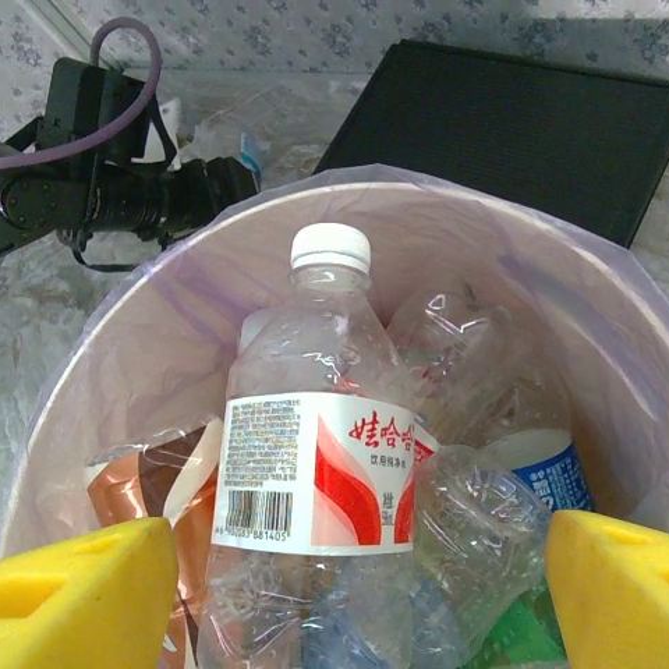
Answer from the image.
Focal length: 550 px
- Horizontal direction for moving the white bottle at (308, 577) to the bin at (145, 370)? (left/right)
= left
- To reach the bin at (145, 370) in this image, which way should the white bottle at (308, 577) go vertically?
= up
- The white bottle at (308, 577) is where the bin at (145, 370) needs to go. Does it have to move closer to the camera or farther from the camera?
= closer
